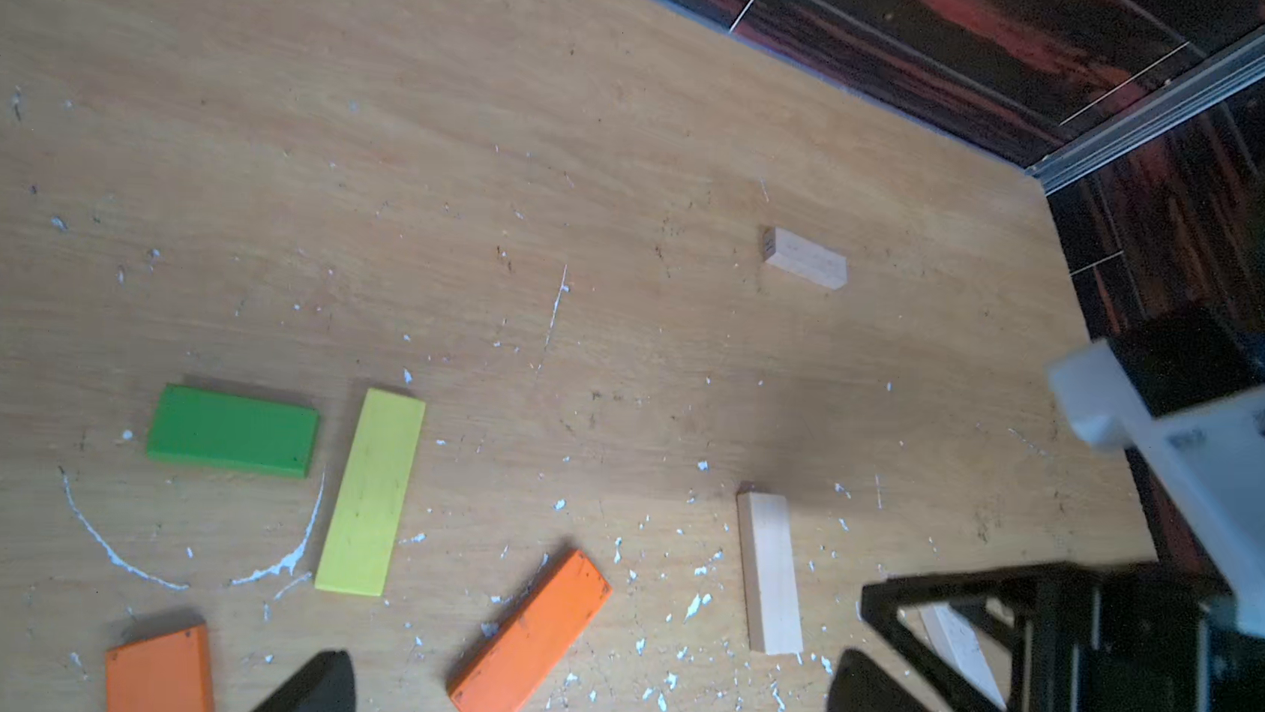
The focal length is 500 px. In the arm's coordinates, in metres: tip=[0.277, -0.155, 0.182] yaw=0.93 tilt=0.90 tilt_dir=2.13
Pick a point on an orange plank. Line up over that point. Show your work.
Orange plank: pixel (529, 645)
Spot straight below the gripper: (431, 620)
Error right in the image ≈ 0.046 m
Error up in the image ≈ -0.010 m
Image right, in the arm's axes = (cos(yaw), sin(yaw)) = (cos(0.93), sin(0.93)) = (0.598, 0.802)
Image up, in the arm's axes = (-sin(yaw), cos(yaw)) = (-0.802, 0.598)
Move = error right × image right + error up × image up = 0.046 × (0.598, 0.802) + (-0.010) × (-0.802, 0.598) = (0.036, 0.031) m
Target = tip + move = (0.277, -0.155) + (0.036, 0.031) = (0.313, -0.124) m
Length of the move = √(0.036² + 0.031²) = 0.048 m
Lined up before the move (within 0.02 m)? 0.048 ≥ 0.02, so no
